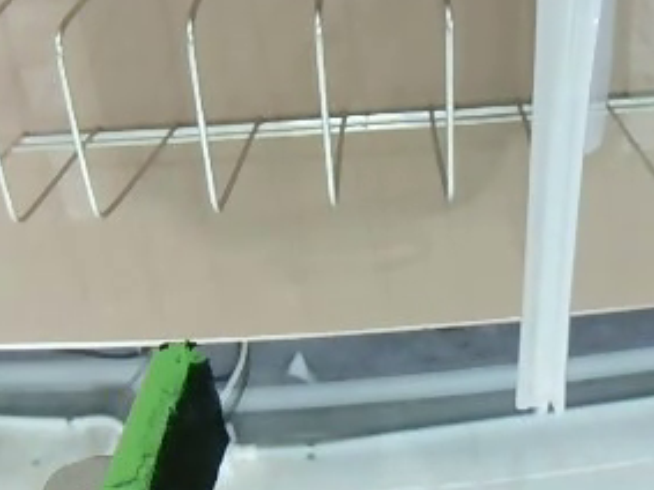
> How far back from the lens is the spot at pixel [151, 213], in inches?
15.3 inches from the camera.
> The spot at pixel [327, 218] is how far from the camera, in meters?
That's 0.381 meters.
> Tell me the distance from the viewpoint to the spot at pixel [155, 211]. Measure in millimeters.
Somewhere near 388 millimeters.
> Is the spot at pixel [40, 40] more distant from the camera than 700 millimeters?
No
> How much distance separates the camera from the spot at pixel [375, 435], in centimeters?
Roughly 169.6 centimeters.
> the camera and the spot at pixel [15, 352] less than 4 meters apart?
Yes
